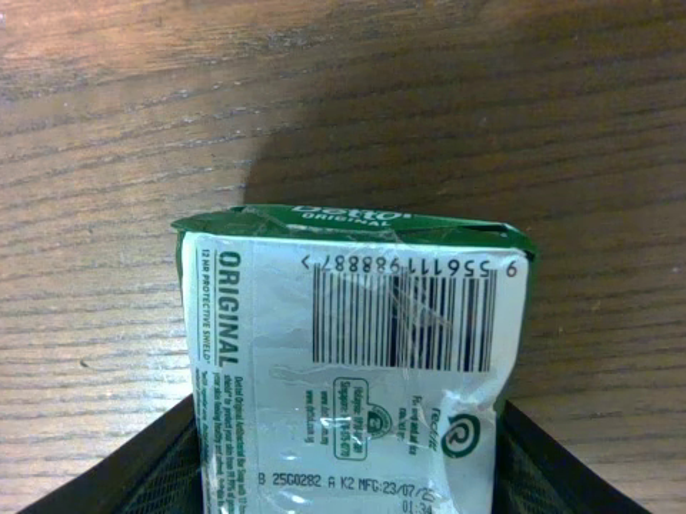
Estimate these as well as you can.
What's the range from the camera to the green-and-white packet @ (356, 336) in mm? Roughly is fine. The green-and-white packet @ (356, 336) sits about 66 mm away.
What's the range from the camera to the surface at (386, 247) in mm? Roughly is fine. The surface at (386, 247) sits about 63 mm away.
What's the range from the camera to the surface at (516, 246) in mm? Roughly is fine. The surface at (516, 246) sits about 63 mm away.
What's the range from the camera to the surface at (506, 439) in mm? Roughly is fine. The surface at (506, 439) sits about 70 mm away.
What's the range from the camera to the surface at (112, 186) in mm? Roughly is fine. The surface at (112, 186) sits about 101 mm away.
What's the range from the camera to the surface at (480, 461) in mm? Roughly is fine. The surface at (480, 461) sits about 71 mm away.
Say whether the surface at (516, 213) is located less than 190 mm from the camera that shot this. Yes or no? Yes
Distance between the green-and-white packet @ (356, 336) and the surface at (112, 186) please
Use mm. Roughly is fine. Around 69 mm.
